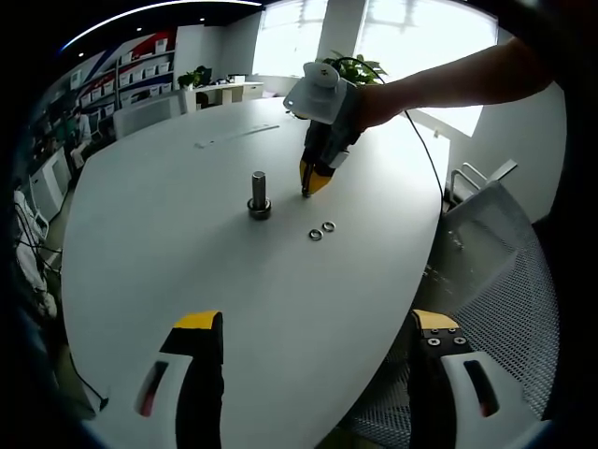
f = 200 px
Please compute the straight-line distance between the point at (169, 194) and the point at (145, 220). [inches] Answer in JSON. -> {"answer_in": 2.9}
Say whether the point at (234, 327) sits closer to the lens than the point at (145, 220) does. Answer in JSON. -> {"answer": true}
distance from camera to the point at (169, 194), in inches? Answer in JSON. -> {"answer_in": 11.8}
